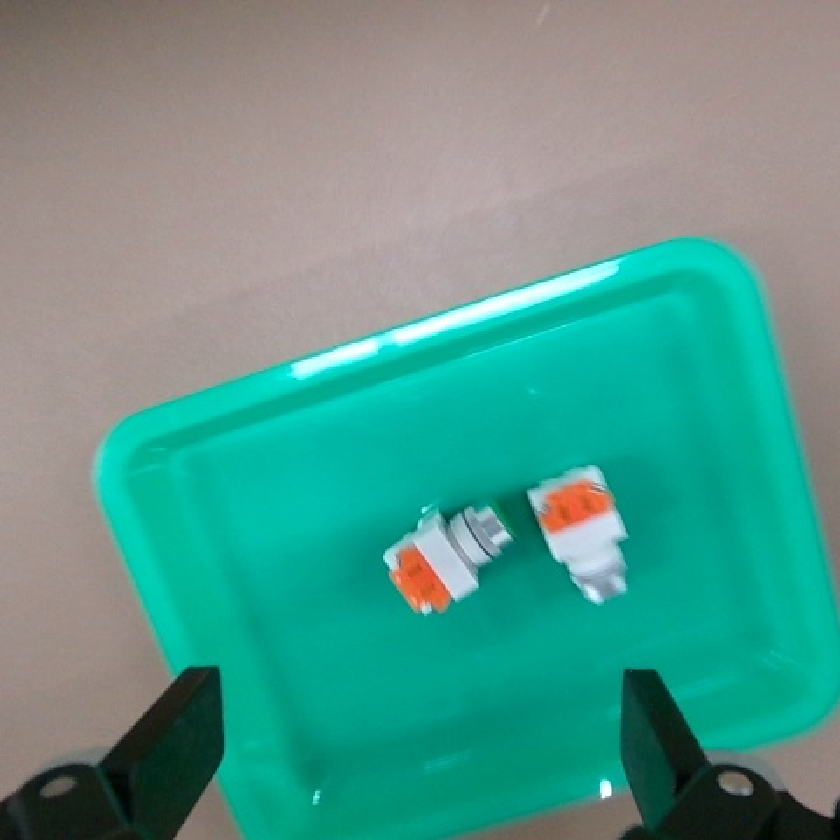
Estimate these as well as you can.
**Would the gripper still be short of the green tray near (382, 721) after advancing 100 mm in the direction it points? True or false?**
True.

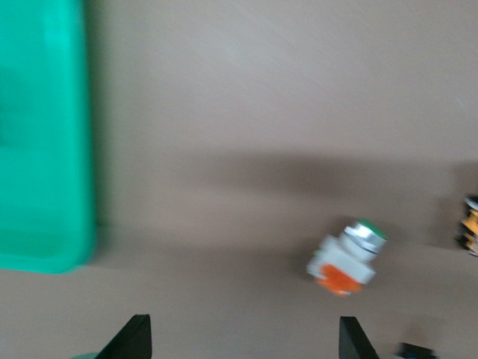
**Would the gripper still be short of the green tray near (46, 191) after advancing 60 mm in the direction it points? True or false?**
True.

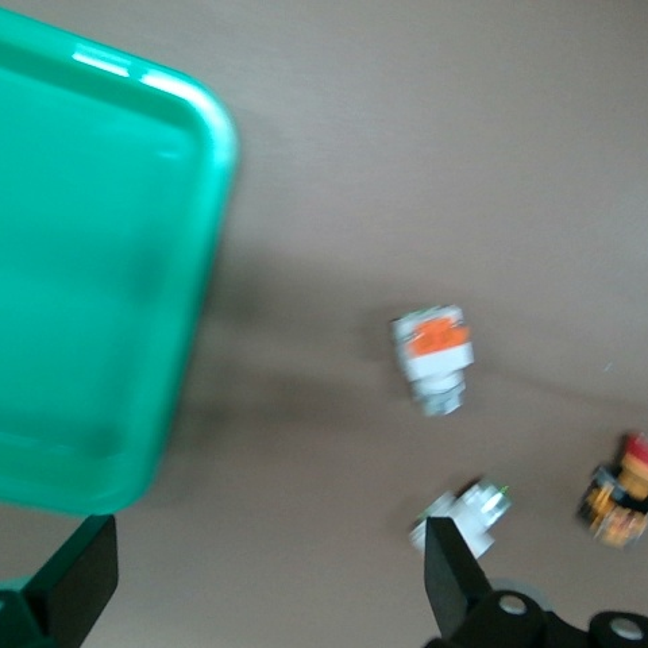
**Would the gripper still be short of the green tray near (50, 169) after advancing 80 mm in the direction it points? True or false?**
True.

